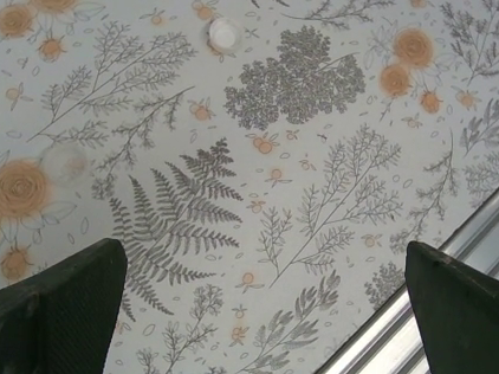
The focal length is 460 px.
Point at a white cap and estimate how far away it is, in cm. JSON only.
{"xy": [225, 32], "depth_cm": 40.6}
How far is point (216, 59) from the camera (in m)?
0.401
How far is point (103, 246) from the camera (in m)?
0.136
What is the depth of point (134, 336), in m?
0.341
